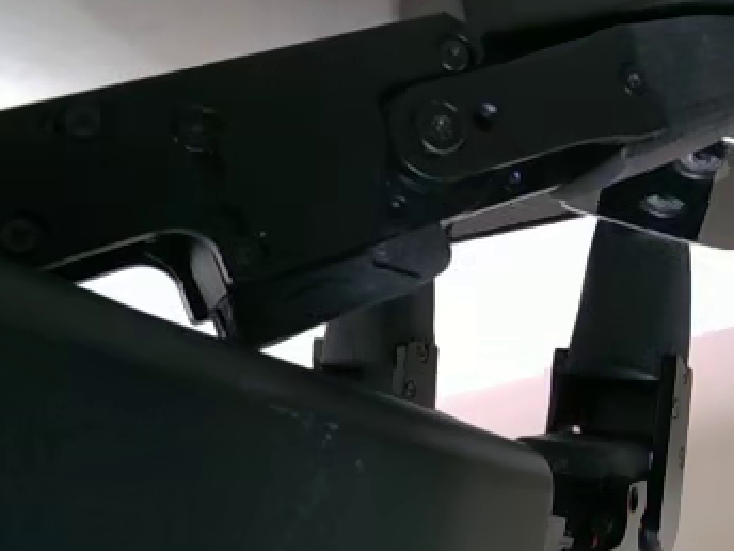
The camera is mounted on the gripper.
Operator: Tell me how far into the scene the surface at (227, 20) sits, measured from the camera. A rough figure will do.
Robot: I'd say 16cm.
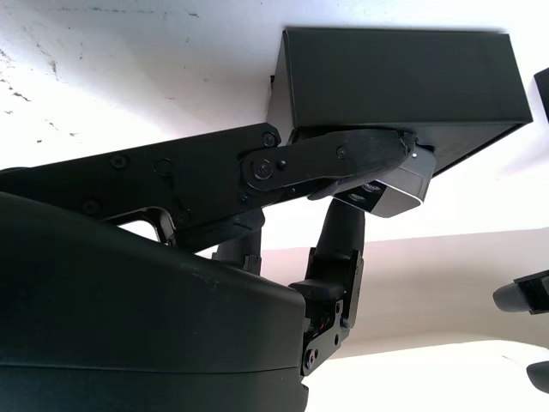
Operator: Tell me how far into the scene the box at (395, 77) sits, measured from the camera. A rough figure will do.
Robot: I'd say 11cm.
